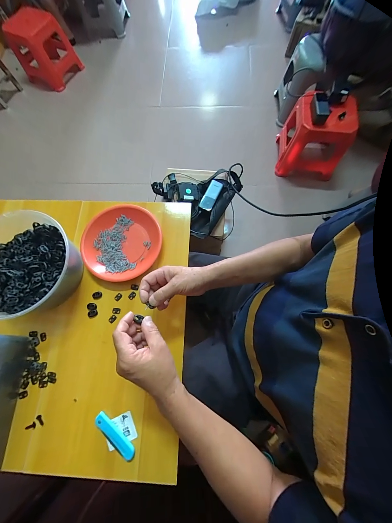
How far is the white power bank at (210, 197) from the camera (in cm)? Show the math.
Opposite edges: (218, 181), (203, 210)
Actual span: about 12.8 cm
Span in pixels = sqrt((218 - 203)^2 + (210 - 181)^2) = 33 px
Focal length: about 200 px
Distance = focal length * actual span / span in pixels = 200 * 12.8 / 33 = 77.6 cm
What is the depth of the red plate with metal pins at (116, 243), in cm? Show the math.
Opposite edges: (80, 243), (161, 243)
Actual span: about 20.2 cm
Span in pixels = 161 - 80 = 81 px
Distance = focal length * actual span / span in pixels = 200 * 20.2 / 81 = 49.9 cm
